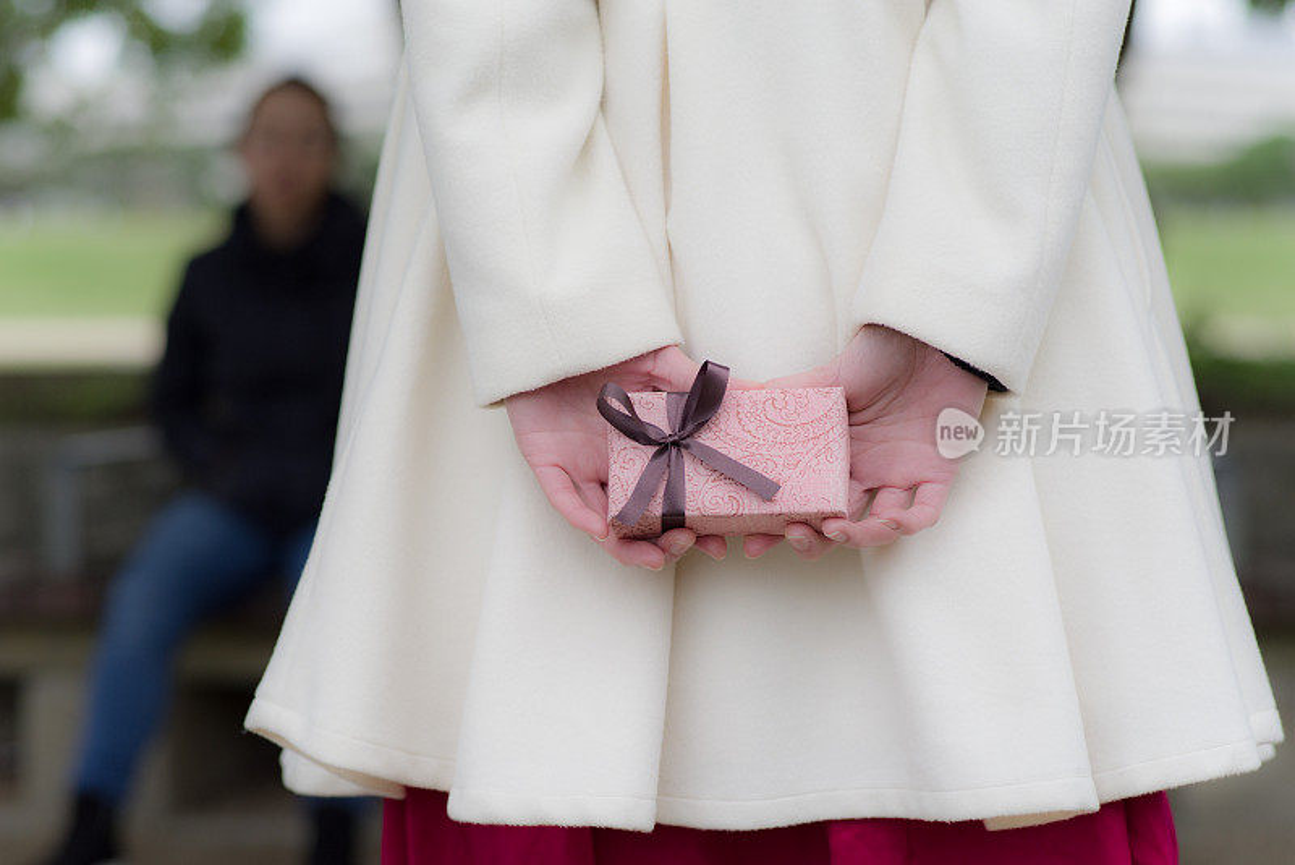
Find the depth of the pink gift box. It's 1.53 m away.
how far away is the pink gift box located at (756, 443) from the brown ribbon located at (677, 444) Straight line: 0.05 m.
distance the dark jacket located at (261, 366) and the blue jeans located at (164, 616) It's about 0.39 m.
